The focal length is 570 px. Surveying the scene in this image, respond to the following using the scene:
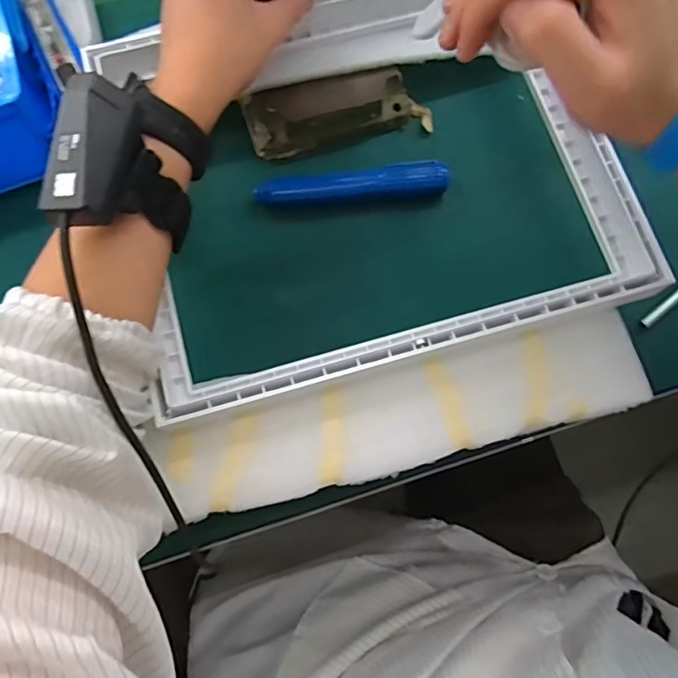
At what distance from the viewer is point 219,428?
0.362 meters

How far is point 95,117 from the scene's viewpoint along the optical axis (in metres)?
0.271

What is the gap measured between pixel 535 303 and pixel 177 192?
229 mm

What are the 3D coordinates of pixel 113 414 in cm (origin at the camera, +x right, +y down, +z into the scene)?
(-11.2, 3.8, 28.5)

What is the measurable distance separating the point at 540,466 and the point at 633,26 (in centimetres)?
56.3

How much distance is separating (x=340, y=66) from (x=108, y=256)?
0.775 ft

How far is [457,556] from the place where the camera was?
22.18 inches

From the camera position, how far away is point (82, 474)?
273mm

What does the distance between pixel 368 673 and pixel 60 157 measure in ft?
1.354

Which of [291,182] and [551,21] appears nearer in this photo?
[551,21]

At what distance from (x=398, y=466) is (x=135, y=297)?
186 mm

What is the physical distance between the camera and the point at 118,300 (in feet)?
0.990

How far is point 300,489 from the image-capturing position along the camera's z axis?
0.353 m

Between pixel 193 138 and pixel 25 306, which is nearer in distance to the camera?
pixel 25 306

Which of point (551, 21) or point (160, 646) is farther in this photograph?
point (160, 646)

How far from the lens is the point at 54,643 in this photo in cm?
20.7

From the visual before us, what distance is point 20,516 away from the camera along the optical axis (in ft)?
0.742

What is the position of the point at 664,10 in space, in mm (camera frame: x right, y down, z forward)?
(129, -130, 226)

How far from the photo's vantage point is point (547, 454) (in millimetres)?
720

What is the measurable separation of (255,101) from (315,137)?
5.1 centimetres

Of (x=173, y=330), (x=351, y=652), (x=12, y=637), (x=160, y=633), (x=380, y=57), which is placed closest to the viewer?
(x=12, y=637)

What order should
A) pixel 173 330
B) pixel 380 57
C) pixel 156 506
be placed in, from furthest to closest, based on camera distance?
1. pixel 380 57
2. pixel 173 330
3. pixel 156 506

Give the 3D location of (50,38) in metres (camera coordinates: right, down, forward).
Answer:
(-0.214, -0.222, 0.423)
